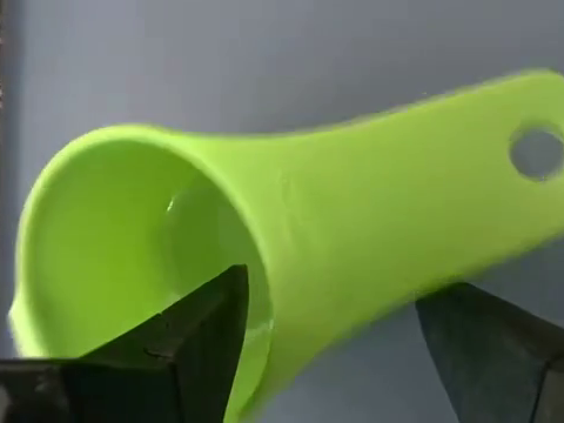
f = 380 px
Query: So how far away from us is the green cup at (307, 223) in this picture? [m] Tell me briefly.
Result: 0.069 m, roughly.
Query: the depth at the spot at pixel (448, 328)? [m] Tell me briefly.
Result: 0.084 m, roughly.
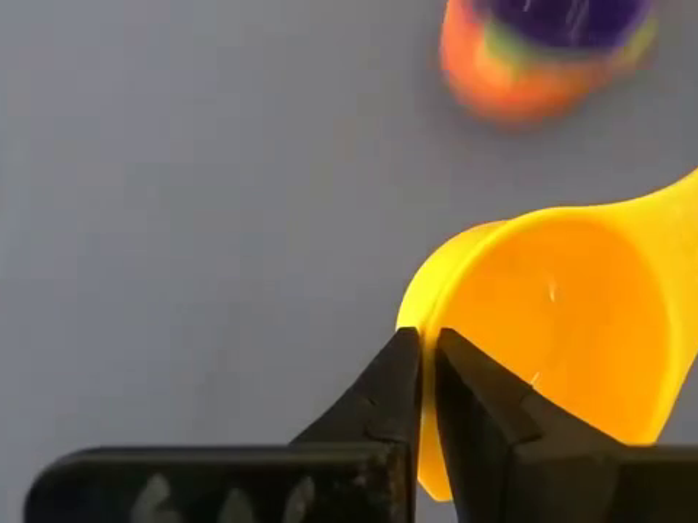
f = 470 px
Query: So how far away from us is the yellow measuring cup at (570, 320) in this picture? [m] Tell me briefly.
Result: 0.127 m, roughly.
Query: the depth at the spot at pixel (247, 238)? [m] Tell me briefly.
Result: 0.228 m, roughly.
